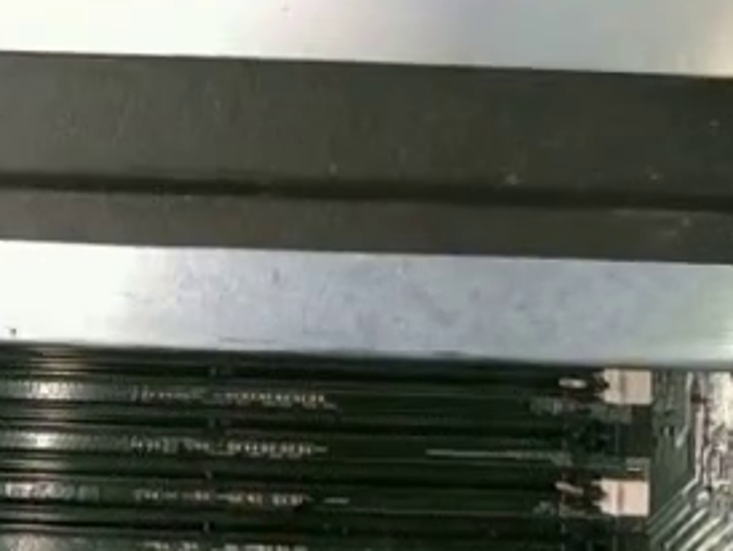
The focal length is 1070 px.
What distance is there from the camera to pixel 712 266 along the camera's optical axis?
0.224ft

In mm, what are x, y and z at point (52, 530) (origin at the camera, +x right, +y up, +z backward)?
(-63, -51, -210)

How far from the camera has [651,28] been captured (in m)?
0.25

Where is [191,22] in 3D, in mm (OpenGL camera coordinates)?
(-41, 59, -247)

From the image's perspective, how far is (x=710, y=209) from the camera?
0.07m

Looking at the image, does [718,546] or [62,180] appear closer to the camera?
[62,180]

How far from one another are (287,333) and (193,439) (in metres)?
0.15

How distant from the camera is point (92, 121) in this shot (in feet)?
0.22

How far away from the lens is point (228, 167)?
0.07m

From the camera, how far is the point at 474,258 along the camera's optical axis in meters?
0.07

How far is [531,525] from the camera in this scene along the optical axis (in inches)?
8.36

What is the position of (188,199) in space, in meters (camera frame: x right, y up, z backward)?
(-0.011, 0.005, -0.067)

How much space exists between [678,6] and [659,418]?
3.89 inches

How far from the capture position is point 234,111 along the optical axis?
6.6 centimetres

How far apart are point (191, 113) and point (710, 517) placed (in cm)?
18.0

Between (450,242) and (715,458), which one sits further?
(715,458)

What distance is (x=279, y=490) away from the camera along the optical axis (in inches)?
8.32

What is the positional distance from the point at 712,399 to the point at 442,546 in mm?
62

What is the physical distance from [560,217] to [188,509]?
0.16m

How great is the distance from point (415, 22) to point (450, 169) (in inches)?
7.44

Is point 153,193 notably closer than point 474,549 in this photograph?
Yes
